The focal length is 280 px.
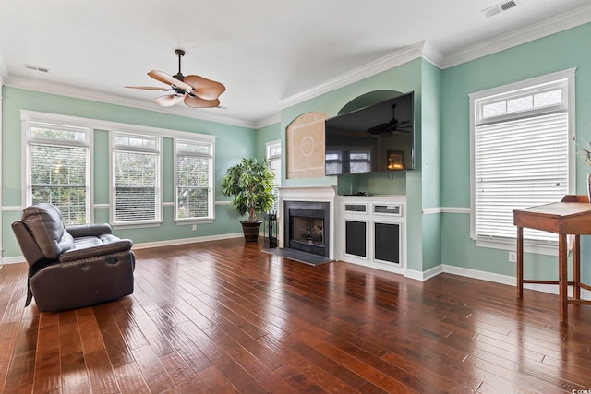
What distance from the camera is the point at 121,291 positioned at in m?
2.99

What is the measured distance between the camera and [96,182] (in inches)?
209

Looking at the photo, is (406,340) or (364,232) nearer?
(406,340)

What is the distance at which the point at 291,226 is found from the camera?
5.67 m

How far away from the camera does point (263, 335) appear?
223 cm

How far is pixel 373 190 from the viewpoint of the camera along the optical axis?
4.84m

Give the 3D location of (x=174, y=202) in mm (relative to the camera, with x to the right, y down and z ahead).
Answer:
(-2662, 121, 6203)

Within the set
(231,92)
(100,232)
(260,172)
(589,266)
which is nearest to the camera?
(589,266)

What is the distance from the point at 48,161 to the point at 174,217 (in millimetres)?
2328

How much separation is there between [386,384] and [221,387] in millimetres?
958

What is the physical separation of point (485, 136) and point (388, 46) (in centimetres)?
171

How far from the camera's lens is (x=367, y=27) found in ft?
10.7

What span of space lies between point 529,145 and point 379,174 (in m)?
1.96

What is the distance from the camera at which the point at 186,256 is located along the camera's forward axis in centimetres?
502

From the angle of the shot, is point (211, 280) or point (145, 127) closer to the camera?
point (211, 280)

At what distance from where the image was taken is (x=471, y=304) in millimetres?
2838

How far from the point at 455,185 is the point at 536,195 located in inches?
34.6

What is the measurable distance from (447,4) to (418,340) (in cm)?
318

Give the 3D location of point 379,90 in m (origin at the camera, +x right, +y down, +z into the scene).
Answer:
(1.25, -1.59, 4.23)

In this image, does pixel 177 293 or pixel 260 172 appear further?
pixel 260 172

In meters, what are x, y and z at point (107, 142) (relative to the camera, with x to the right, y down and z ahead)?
(-3.61, -1.05, 5.43)

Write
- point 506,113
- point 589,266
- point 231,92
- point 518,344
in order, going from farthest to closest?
point 231,92 > point 506,113 > point 589,266 > point 518,344

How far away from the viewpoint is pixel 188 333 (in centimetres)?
227
